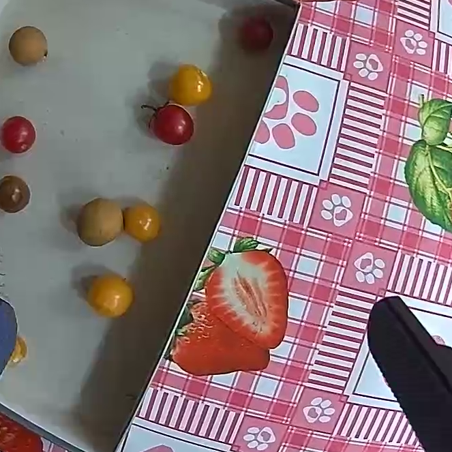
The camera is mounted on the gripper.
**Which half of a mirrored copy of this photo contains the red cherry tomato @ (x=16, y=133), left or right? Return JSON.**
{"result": "right"}

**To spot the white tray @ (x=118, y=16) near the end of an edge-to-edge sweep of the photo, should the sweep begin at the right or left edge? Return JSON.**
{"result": "right"}

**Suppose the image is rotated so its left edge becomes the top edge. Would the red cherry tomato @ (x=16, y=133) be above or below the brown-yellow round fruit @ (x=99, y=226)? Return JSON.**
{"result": "above"}

